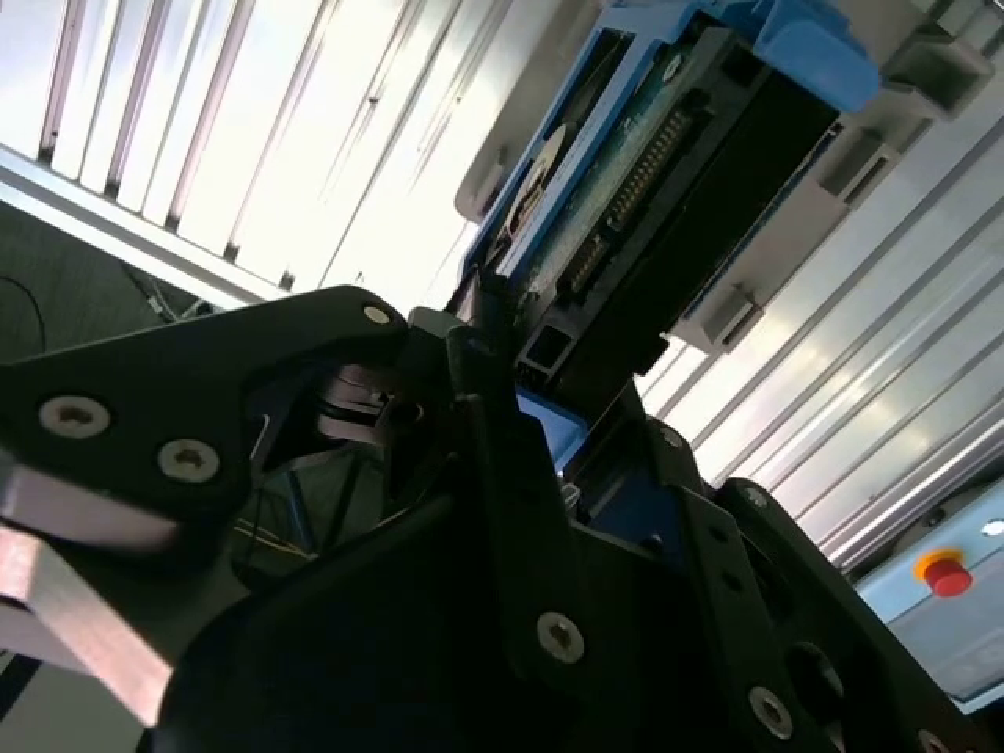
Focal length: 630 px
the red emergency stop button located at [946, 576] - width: 2.7cm.
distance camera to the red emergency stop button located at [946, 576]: 46.1cm.
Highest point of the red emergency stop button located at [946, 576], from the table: 6.2cm.
